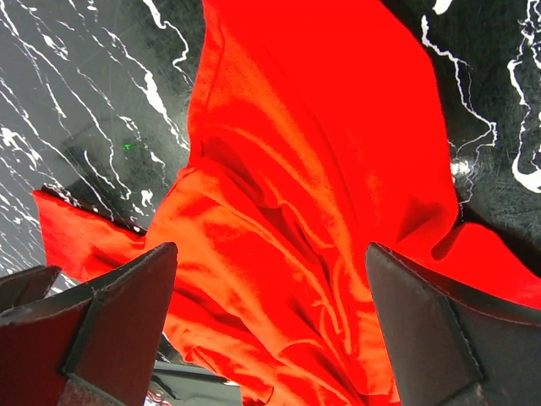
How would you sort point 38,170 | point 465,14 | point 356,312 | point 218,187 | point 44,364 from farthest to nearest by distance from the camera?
point 38,170
point 356,312
point 218,187
point 465,14
point 44,364

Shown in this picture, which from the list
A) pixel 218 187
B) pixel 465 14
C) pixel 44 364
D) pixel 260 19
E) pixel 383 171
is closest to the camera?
pixel 44 364

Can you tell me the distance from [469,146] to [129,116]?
225mm

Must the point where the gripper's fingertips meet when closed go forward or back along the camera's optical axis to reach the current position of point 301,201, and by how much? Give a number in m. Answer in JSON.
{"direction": "forward", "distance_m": 0.077}

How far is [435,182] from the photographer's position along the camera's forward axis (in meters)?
0.187

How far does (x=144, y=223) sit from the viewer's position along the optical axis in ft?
1.050

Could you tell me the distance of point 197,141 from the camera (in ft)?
0.756

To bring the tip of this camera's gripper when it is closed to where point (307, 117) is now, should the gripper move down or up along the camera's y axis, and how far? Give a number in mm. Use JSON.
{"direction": "up", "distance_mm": 71}

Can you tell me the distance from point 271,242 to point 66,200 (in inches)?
9.40

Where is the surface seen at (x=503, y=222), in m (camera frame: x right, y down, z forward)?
(0.135, 0.009, 0.192)

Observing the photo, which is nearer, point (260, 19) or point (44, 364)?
point (44, 364)

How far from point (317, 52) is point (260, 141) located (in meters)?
0.063

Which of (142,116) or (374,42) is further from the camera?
(142,116)

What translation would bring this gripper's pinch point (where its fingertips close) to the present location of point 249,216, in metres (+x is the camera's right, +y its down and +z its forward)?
(-0.016, -0.013, 0.089)

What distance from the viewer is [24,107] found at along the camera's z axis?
0.279 m

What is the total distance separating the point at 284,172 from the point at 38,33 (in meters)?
0.196

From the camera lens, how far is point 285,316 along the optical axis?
0.293 metres

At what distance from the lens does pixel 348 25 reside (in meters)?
0.157

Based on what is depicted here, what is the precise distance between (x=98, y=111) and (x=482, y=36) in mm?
251

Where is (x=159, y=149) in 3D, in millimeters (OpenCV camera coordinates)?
(-88, -44, 253)

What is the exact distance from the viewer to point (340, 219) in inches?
8.61

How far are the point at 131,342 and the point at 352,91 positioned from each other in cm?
15.3

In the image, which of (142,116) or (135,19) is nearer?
(135,19)

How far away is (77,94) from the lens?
0.249m

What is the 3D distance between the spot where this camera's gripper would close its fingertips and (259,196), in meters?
0.091

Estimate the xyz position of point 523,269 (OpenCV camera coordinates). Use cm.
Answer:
(14.7, 3.7, 19.3)

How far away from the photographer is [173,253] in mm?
145
